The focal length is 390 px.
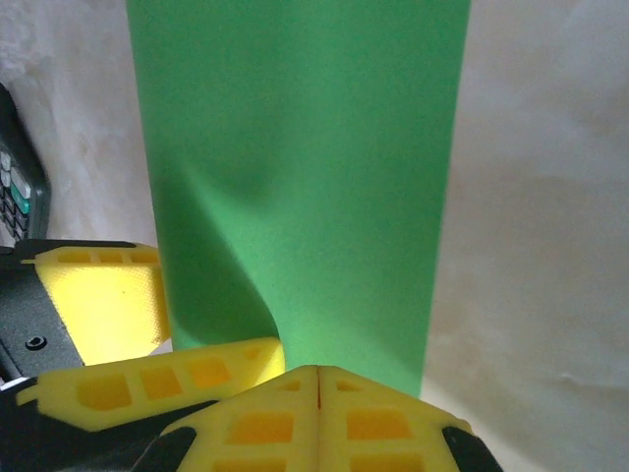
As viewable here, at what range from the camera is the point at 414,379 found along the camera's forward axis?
0.099m

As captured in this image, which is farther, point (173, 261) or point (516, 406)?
point (173, 261)

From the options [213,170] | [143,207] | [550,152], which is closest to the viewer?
[550,152]

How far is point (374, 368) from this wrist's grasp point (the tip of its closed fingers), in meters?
0.020

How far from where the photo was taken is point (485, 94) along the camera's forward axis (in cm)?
7.2

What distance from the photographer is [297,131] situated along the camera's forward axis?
0.100m

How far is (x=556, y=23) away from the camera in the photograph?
6.2 centimetres

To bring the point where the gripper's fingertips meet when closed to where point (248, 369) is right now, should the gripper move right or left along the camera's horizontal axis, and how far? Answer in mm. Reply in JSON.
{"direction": "left", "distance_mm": 18}

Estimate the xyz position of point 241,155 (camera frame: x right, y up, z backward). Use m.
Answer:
(-0.020, 0.023, -0.107)

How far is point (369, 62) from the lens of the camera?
3.32 inches

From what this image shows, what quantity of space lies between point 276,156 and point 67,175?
0.217m

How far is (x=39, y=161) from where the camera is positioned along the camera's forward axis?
290 mm

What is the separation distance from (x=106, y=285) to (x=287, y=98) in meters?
0.093

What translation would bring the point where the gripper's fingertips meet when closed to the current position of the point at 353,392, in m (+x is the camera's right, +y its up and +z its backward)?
(0.007, 0.005, 0.017)

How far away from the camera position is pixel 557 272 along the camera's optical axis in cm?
7.1

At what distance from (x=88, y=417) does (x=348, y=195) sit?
2.90 inches

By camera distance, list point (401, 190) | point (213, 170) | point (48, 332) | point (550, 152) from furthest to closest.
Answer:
1. point (48, 332)
2. point (213, 170)
3. point (401, 190)
4. point (550, 152)

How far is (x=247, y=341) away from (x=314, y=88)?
72 millimetres

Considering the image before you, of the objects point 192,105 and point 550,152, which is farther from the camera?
point 192,105

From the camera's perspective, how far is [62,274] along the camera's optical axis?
127 millimetres

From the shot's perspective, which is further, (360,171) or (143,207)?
(143,207)

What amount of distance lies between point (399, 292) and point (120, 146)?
0.158 metres

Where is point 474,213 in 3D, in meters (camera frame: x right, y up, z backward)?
(0.033, 0.005, -0.079)

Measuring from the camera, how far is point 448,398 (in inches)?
3.68

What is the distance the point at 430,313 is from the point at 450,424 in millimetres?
31

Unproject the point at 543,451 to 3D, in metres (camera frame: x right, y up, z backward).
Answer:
(0.048, -0.044, -0.080)

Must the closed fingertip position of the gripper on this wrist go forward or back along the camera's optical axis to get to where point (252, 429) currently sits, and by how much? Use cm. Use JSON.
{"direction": "back", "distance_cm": 2.3}
